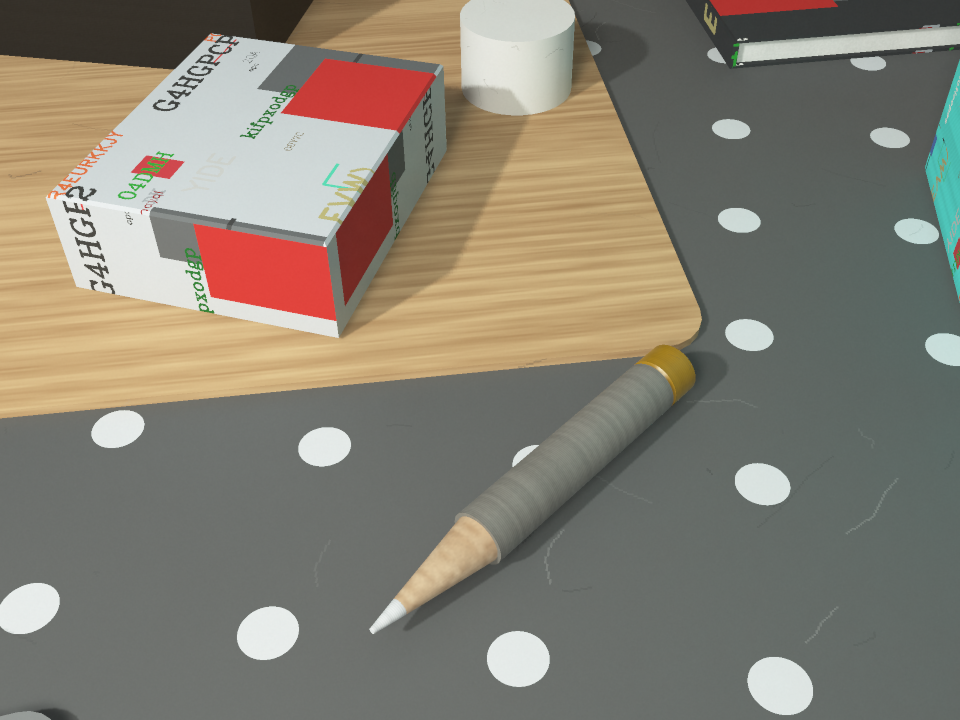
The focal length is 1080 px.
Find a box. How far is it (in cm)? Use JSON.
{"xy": [257, 182], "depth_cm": 25.4}
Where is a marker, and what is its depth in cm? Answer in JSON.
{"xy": [547, 477], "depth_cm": 21.3}
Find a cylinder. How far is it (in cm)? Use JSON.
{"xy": [516, 54], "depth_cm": 31.6}
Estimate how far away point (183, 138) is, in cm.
26.9
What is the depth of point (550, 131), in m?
0.323
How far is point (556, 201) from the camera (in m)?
0.297
